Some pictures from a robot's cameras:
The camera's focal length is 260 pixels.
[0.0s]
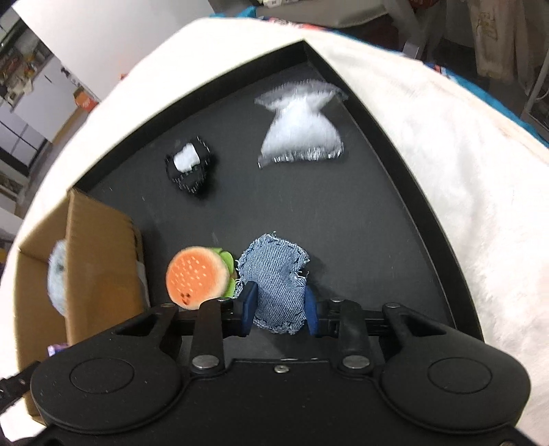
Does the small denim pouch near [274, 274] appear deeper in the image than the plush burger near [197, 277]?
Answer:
no
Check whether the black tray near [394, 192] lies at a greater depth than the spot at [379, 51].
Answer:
no
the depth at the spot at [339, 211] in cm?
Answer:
~18.8 cm
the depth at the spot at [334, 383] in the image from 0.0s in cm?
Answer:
~5.0 cm
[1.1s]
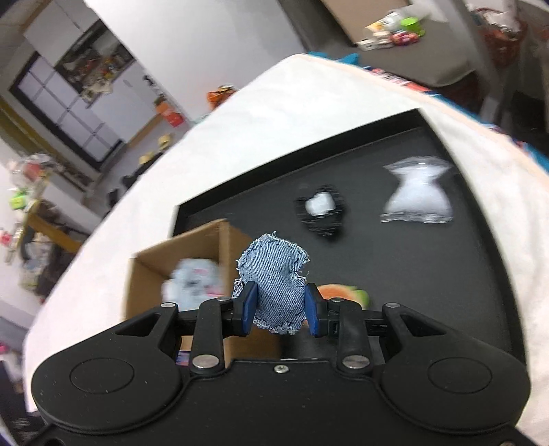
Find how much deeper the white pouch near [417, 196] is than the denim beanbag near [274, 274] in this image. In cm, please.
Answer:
~9.7 cm
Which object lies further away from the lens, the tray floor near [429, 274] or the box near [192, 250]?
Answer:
the box
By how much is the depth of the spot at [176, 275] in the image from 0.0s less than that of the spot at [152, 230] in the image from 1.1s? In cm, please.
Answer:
30.3 cm
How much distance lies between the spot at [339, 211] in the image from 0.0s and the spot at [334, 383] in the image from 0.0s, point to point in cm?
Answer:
~15.0 cm
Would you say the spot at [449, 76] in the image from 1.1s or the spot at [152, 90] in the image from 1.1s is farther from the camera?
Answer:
the spot at [152, 90] in the image from 1.1s
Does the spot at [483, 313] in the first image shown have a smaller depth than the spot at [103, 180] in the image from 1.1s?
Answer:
yes
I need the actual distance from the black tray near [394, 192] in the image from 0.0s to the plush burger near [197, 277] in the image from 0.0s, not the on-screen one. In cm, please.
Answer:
~15.8 cm
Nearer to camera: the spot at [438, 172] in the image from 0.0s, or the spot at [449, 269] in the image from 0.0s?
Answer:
the spot at [449, 269] in the image from 0.0s
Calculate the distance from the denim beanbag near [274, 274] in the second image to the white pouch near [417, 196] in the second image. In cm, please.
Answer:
~18.1 cm
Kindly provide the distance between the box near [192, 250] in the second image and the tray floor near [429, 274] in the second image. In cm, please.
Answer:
~24.6 cm
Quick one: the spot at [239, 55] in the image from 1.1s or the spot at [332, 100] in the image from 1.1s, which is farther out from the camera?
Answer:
the spot at [239, 55] in the image from 1.1s
